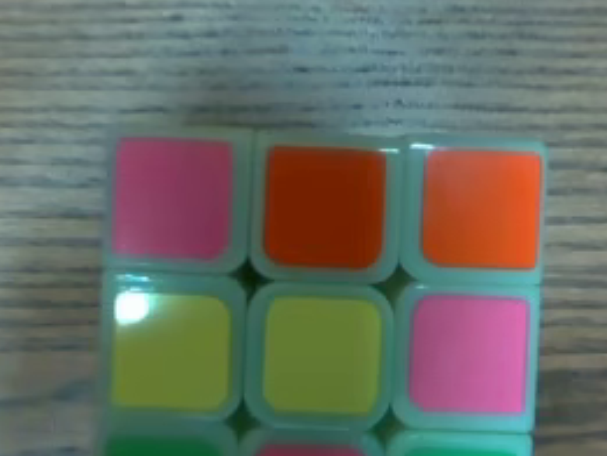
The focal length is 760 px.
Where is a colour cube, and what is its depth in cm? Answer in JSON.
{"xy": [324, 319], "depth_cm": 9.3}
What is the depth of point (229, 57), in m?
0.149
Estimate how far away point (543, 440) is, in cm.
15.1
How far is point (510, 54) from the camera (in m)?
0.150
